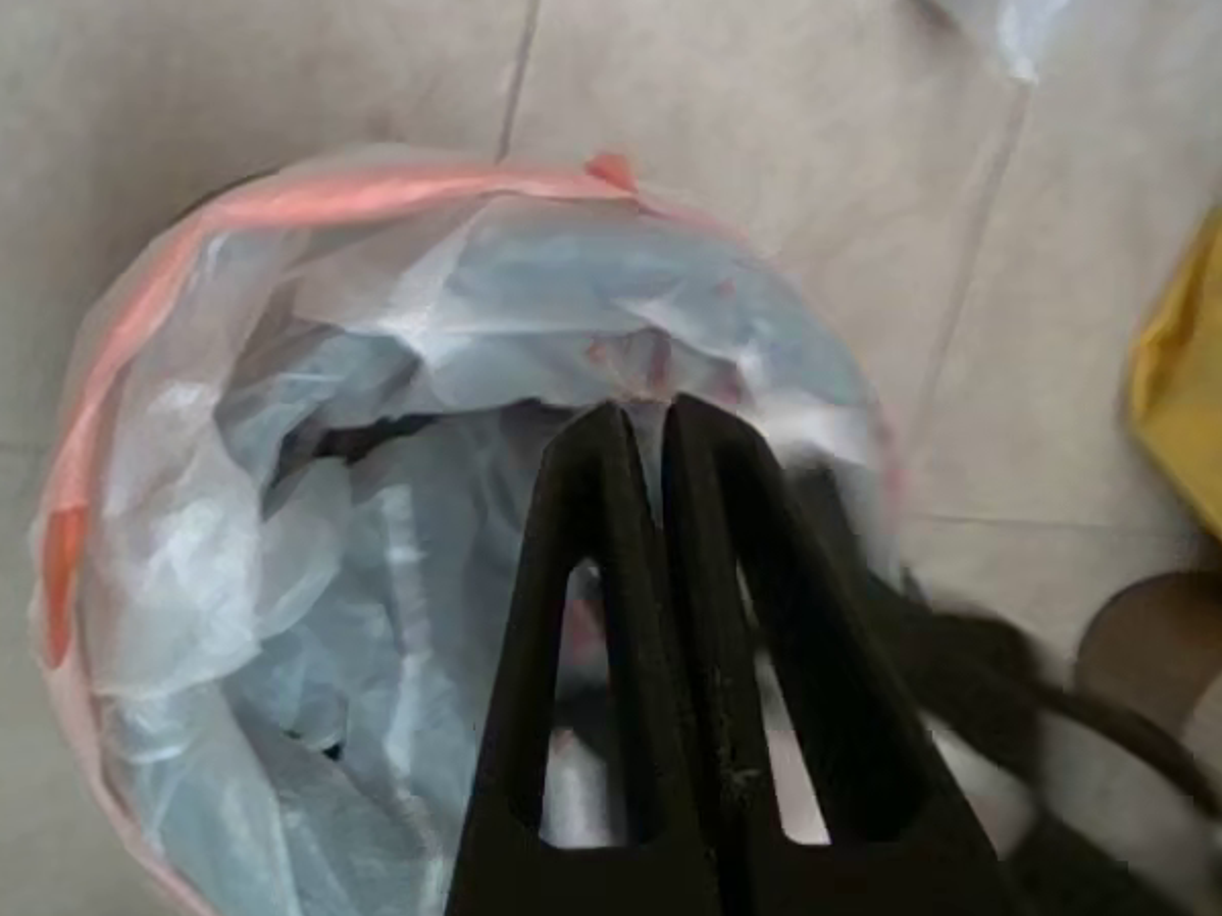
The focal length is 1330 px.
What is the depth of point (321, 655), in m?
0.398
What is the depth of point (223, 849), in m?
0.363
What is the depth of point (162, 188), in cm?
57.4
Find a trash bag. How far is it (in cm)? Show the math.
Location: (364, 329)
Edge pixels: (92, 789), (721, 228)
Size in pixels = √((721 − 92)² + (789 − 228)²) = 843 px
True size ≈ 22.9 cm
Depth = focal length × true size / size in pixels = 1330 × 22.9 / 843 = 36.1 cm
